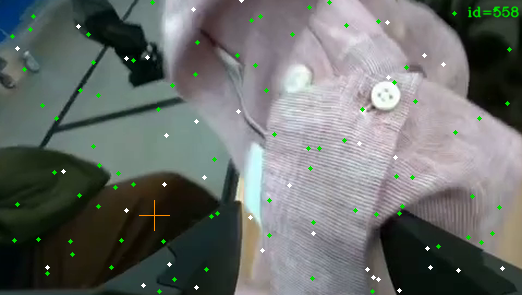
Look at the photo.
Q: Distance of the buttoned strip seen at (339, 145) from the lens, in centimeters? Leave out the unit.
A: 10.3
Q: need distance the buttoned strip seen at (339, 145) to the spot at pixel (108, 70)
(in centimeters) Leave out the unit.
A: 296.4
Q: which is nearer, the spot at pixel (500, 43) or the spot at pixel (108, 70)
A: spot at pixel (500, 43)
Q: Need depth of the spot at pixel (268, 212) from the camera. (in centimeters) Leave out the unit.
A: 11.4
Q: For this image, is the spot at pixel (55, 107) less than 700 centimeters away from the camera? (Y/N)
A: Y
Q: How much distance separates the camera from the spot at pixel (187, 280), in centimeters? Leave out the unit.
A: 6.1
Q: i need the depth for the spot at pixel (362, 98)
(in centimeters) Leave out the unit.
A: 10.4
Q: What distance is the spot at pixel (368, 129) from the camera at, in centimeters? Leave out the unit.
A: 10.1
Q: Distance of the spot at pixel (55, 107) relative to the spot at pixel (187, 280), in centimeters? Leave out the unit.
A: 306.6
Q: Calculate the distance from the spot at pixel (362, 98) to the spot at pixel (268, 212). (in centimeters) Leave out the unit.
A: 4.6
